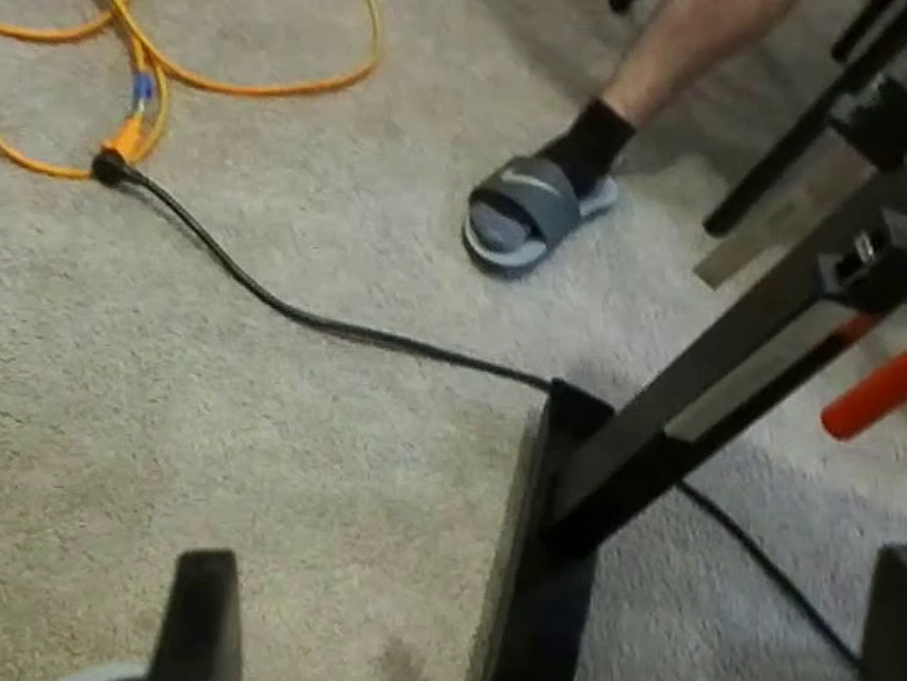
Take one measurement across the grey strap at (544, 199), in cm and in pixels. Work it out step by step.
Actual size ~ 11.3 cm
Edge pixels: (497, 172), (578, 220)
Apparent size = sqrt((578 - 497)**2 + (220 - 172)**2) = 94 px
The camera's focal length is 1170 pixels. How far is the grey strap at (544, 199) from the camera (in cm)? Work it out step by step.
Distance = focal length * actual size / apparent size = 1170 * 11.3 / 94 = 140.6 cm
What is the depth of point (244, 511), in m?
1.12
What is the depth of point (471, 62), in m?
1.57
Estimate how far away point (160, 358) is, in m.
1.17
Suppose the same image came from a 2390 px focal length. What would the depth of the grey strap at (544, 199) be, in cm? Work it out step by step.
Distance = focal length * actual size / apparent size = 2390 * 11.3 / 94 = 287.3 cm
